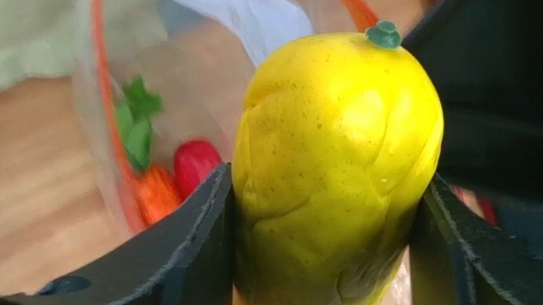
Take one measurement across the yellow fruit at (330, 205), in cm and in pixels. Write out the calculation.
True span ≈ 3.9 cm
Endpoints: (233, 185), (412, 222)
Apparent span = √((412 - 233)² + (222 - 185)²) = 183 px
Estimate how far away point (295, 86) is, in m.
0.106
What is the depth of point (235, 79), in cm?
42.5
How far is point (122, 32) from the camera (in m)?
0.315
